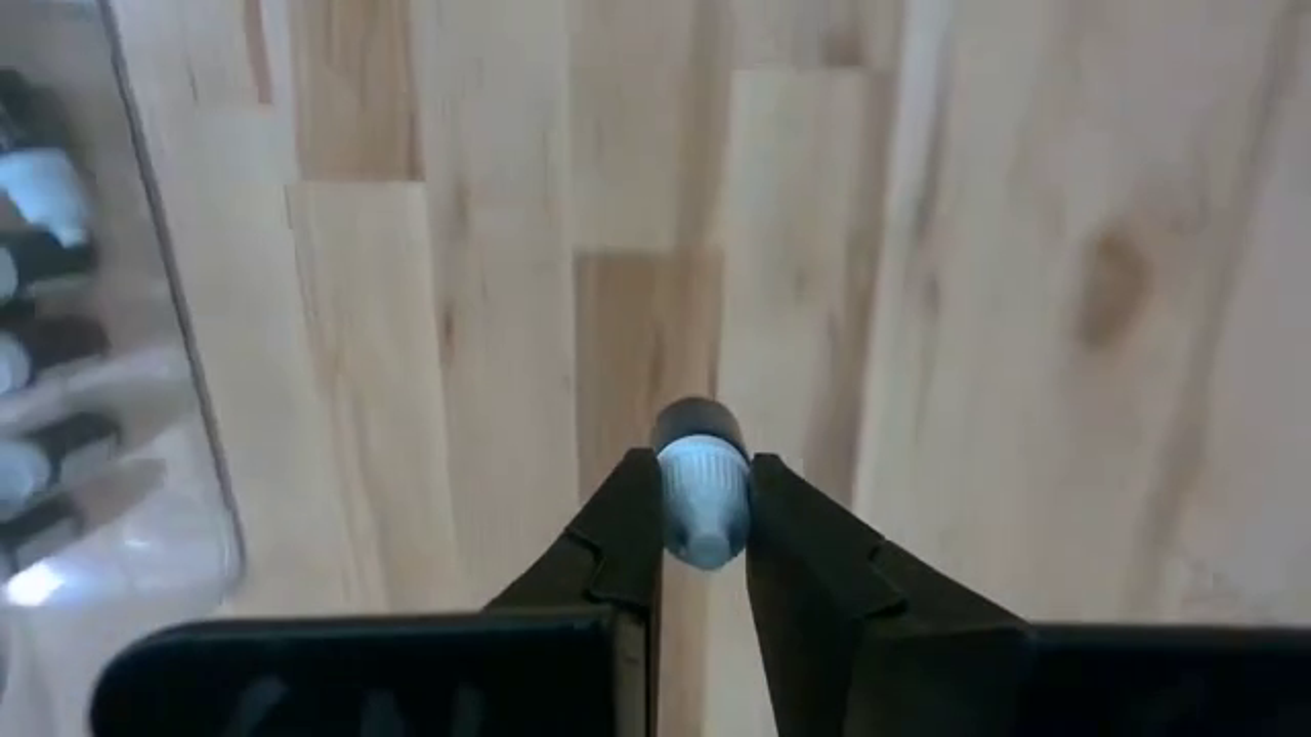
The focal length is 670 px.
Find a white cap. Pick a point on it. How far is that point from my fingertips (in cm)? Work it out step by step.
Where the fingertips would meet: at (722, 490), depth ≈ 11.0 cm
White cap: at (703, 463), depth ≈ 10.0 cm
Ahead = object depth - fingertip depth = 10.0 - 11.0 = -1.0 cm
Right of the fingertips ≈ -0.4 cm
Down from the fingertips ≈ -0.6 cm
Distance = √(ahead² + right² + down²) = √((-1.0)² + (-0.4)² + (-0.6)²) = 1.2 cm
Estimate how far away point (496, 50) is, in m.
0.181
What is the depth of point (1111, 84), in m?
0.169
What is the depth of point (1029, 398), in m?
0.195
